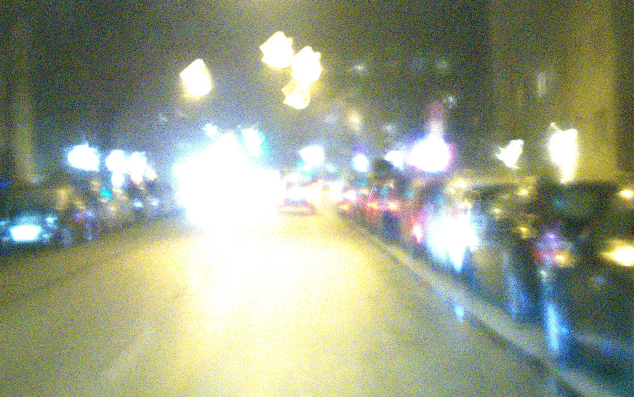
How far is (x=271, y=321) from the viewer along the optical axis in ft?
41.3

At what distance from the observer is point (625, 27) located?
38.1m

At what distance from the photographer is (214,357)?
1022cm

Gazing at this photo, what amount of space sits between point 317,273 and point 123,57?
47.8 metres

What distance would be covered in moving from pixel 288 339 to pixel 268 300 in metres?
3.56

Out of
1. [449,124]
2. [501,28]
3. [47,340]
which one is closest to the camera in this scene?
[47,340]

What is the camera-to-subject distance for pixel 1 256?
26741 mm

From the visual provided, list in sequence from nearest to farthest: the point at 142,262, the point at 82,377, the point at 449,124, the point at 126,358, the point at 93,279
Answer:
1. the point at 82,377
2. the point at 126,358
3. the point at 93,279
4. the point at 142,262
5. the point at 449,124

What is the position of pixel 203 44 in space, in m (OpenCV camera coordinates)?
(-6.00, -8.09, 63.57)

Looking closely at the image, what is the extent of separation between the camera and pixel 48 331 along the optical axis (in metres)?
11.8

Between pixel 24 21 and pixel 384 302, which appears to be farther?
pixel 24 21

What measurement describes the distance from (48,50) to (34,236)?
17363 millimetres

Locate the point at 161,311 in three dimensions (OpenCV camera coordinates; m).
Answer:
(-1.76, 1.26, 13.52)

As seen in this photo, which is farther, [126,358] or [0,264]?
[0,264]

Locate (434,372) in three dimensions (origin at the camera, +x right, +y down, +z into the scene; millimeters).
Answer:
(910, 1339, 9317)

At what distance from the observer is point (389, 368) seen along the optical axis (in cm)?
945

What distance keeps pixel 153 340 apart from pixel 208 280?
6283 mm

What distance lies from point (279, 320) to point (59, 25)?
32622 millimetres

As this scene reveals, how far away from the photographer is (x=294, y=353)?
408 inches

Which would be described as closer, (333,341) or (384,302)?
(333,341)

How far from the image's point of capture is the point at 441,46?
38.6 m

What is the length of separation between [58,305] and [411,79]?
26146 millimetres

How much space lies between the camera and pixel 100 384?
346 inches
